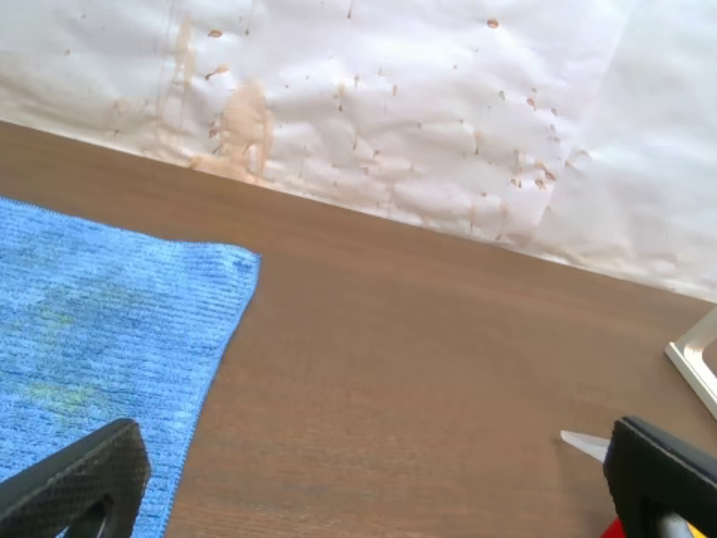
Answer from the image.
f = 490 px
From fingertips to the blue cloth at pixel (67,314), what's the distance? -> 31.7 centimeters
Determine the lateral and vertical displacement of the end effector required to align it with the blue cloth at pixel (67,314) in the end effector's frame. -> 22.1 centimeters to the left / 10.3 centimeters down
